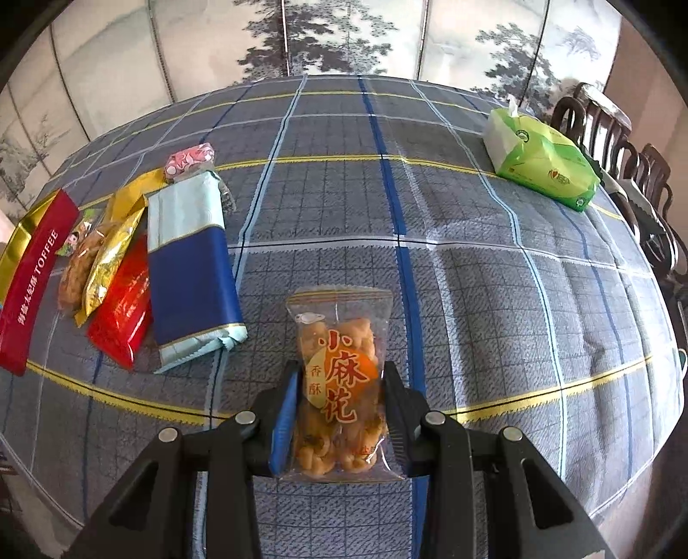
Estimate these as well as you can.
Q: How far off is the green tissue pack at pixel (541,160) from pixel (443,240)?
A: Approximately 6.5 inches
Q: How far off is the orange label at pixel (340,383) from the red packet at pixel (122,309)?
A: Approximately 5.9 inches
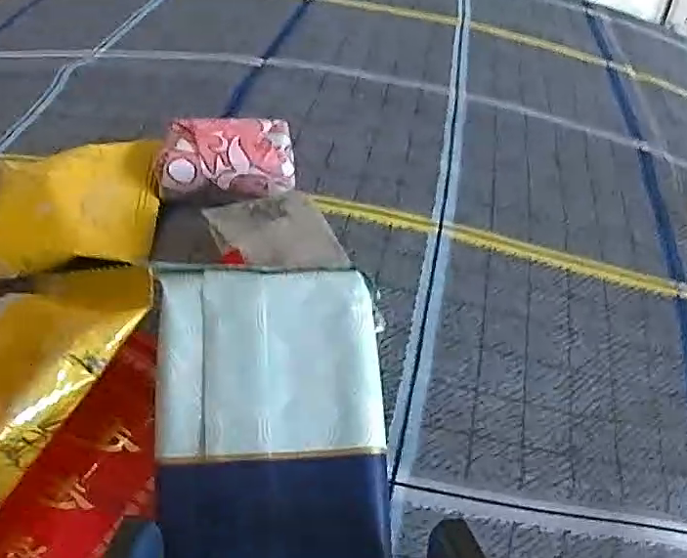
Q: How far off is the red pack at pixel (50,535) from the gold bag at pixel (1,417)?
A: Approximately 1.3 inches
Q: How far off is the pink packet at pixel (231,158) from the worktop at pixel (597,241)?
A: Approximately 6.0 inches
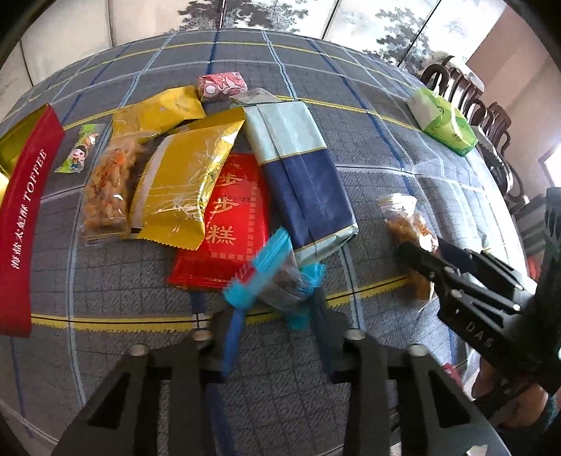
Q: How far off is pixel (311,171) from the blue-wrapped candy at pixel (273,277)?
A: Approximately 3.1 inches
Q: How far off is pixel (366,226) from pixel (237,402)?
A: Approximately 6.2 inches
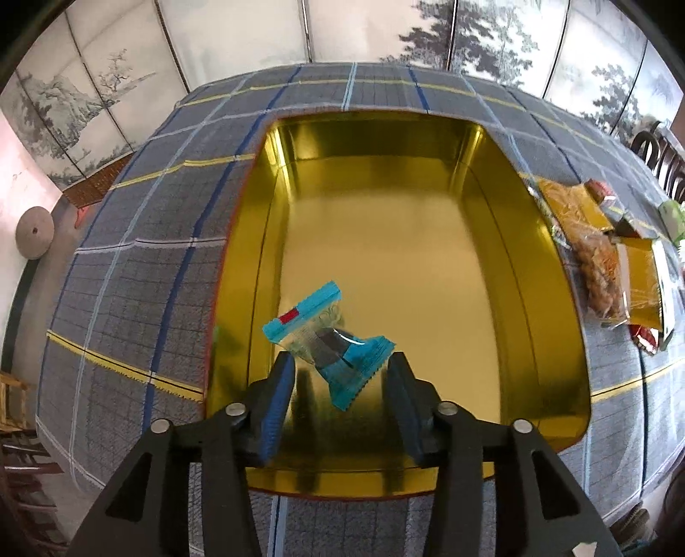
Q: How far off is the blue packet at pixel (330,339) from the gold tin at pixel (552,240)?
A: Approximately 5.4 inches
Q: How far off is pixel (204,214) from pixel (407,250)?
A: Approximately 6.7 inches
